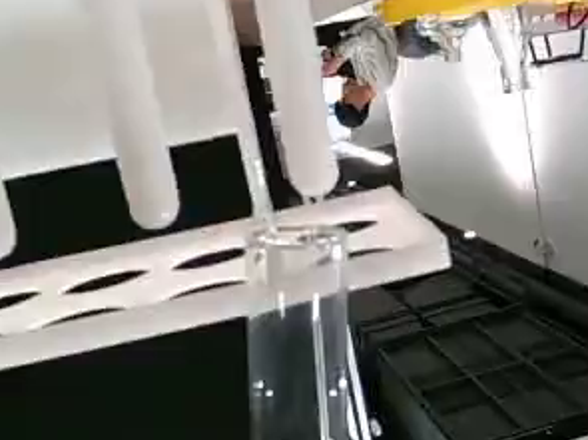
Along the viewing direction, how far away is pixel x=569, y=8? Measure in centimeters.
94.1
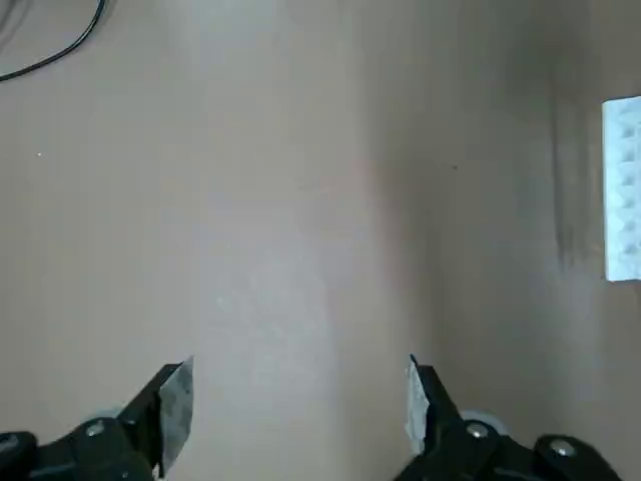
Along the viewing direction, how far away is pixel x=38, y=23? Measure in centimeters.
49.1
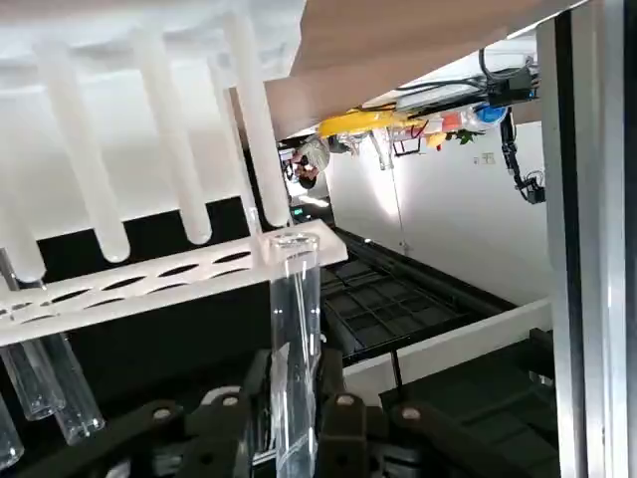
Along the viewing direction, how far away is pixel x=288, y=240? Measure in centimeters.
14.0
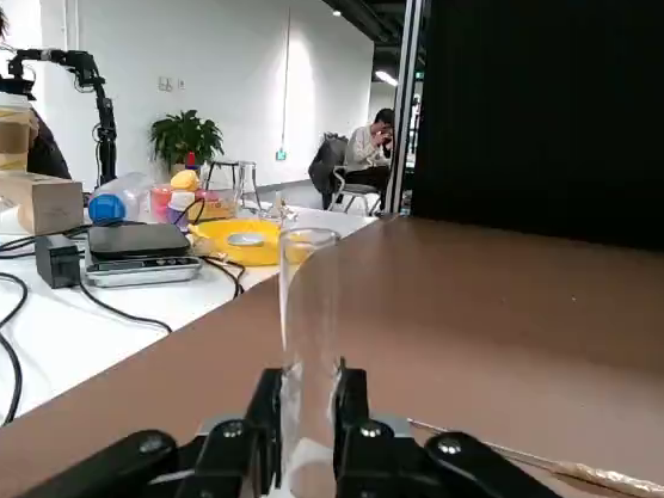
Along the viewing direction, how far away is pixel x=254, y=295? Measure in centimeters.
59.4
